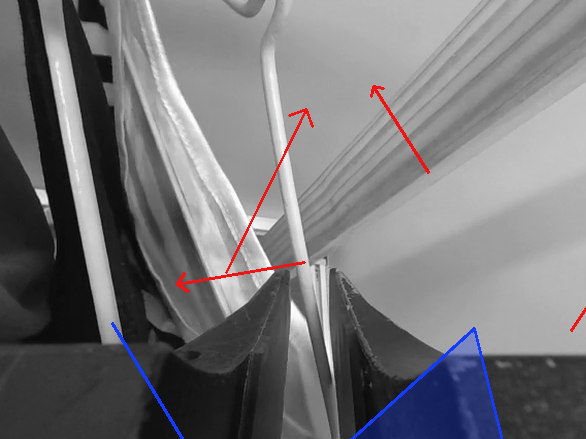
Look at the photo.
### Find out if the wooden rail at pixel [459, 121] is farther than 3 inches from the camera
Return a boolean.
True

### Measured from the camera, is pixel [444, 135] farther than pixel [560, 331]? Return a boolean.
False

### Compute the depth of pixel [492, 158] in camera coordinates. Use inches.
15.6 inches

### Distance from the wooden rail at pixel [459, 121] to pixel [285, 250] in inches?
8.1 inches

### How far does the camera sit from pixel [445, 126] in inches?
6.9 inches

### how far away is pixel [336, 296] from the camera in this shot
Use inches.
4.6 inches

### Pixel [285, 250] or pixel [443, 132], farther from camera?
Pixel [285, 250]

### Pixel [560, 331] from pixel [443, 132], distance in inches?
9.2 inches

